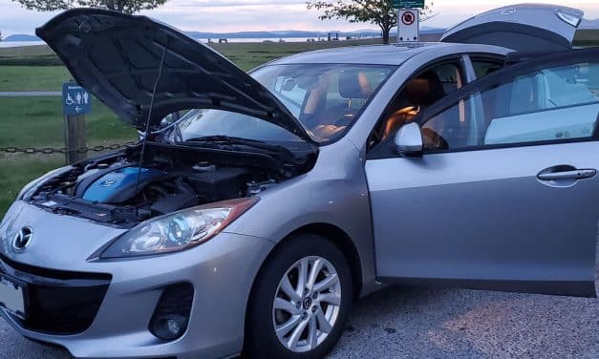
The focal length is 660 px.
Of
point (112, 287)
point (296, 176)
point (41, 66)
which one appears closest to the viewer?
point (112, 287)

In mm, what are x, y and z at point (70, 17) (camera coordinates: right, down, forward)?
(-1174, -829, 3395)

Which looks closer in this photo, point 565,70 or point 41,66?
point 565,70

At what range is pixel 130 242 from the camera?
3.04 meters

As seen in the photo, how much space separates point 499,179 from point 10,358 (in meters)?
2.83

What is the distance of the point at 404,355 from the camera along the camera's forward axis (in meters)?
3.62

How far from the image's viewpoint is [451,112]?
3781 mm

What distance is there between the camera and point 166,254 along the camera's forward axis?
296 centimetres

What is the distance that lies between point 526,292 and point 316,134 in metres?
1.49

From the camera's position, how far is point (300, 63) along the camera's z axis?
4.75m

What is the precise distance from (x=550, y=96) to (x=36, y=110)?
42.2 ft

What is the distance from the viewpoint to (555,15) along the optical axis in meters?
7.55

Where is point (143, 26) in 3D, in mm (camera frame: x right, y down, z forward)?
(-734, -723, 3125)

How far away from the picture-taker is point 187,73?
11.4ft

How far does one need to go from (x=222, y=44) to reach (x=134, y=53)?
2467 centimetres

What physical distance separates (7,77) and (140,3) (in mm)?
8335

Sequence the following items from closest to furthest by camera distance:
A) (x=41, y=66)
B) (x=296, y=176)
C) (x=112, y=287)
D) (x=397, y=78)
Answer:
(x=112, y=287)
(x=296, y=176)
(x=397, y=78)
(x=41, y=66)

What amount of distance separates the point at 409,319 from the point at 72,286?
207 cm

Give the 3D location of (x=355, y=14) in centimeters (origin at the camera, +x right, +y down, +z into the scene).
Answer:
(127, -372, 1497)

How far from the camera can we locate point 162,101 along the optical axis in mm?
4016

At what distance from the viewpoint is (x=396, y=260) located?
143 inches

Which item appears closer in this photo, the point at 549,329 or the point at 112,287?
the point at 112,287

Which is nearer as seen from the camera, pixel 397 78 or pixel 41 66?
pixel 397 78
